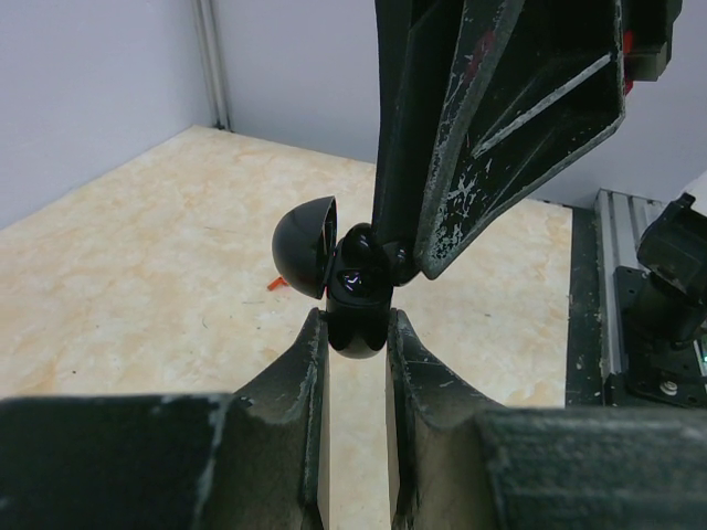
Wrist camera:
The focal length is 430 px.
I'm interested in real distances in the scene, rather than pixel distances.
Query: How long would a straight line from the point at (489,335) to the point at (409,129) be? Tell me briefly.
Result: Best guess: 373 mm.
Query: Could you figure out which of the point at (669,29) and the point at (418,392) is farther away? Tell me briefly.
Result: The point at (669,29).
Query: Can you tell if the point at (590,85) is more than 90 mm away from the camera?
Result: Yep.
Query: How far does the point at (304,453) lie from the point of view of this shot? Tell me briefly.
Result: Maybe 85 mm.
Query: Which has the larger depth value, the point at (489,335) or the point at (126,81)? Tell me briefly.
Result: The point at (126,81), I'd say.
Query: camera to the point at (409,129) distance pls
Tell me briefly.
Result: It's about 124 mm away.
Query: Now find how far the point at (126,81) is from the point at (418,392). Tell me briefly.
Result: They're about 774 mm apart.
